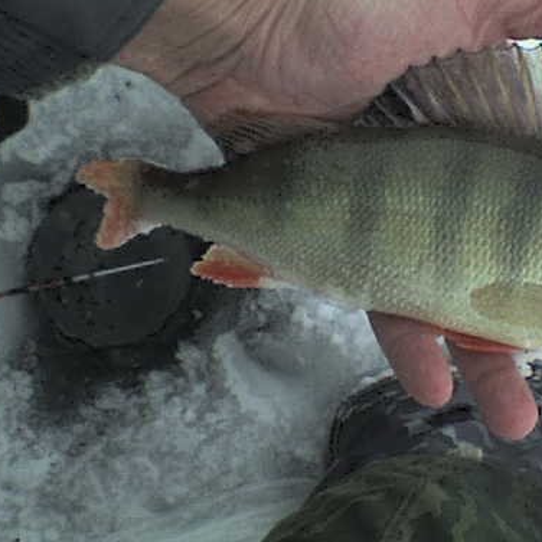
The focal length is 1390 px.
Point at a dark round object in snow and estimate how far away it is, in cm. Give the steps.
Location: (110, 293)
Edge pixels: (30, 245), (183, 304)
Size in the image = sqrt((183 - 30)^2 + (304 - 245)^2) = 164 px
Physical size ≈ 12.5 cm
Depth = focal length * physical size / size in the image = 1390 * 12.5 / 164 = 105.9 cm
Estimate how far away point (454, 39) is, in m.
0.901
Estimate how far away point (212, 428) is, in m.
1.092
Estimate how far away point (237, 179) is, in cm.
83.7
